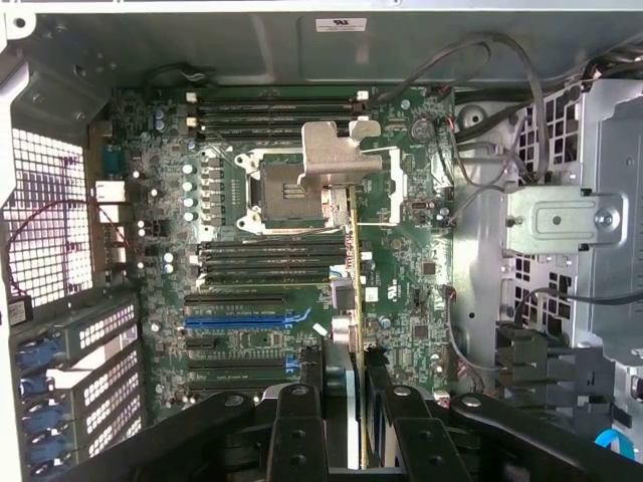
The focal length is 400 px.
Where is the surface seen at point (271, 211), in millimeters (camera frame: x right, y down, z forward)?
(-43, -31, 349)

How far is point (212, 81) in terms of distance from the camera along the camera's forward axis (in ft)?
1.09

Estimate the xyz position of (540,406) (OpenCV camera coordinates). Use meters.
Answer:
(0.167, 0.122, 0.297)

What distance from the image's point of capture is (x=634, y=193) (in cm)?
28.2

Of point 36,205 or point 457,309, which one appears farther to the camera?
point 457,309

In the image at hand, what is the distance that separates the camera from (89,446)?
0.887 feet

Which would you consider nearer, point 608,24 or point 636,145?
point 608,24

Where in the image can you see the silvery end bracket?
(336, 151)

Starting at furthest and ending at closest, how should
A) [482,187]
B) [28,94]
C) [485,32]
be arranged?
[482,187]
[485,32]
[28,94]

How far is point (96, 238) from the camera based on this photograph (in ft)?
1.05

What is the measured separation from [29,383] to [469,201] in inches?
13.95

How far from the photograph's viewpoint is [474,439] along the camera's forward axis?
92 mm

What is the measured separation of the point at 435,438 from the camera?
0.259 ft

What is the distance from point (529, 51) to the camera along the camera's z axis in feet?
0.90

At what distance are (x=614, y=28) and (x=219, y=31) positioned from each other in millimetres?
240

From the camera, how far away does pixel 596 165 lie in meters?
0.28

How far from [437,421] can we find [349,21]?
0.22 meters

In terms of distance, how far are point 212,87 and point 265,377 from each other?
0.26 meters
